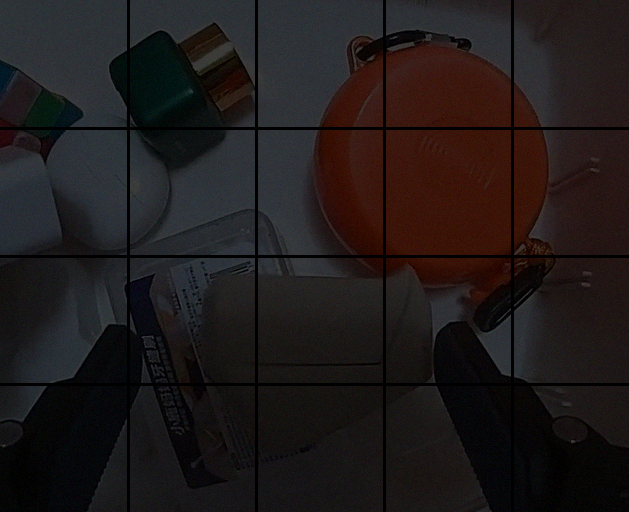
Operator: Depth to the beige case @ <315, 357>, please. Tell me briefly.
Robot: About 10.6 cm.
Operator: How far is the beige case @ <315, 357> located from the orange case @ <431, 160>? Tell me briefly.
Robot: My estimate is 6.5 cm.
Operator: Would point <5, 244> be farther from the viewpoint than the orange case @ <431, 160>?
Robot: No.
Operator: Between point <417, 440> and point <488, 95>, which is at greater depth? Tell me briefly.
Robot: Point <417, 440>, I'd say.
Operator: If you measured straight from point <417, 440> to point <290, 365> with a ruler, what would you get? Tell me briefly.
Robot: The distance is about 8.7 cm.
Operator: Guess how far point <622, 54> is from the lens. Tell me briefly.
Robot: 12.6 cm.
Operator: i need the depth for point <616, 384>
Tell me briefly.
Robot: The depth is 11.0 cm.
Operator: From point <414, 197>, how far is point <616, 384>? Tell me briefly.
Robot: About 7.7 cm, straight-line.
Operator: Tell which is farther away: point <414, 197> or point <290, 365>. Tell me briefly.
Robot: That would be point <414, 197>.
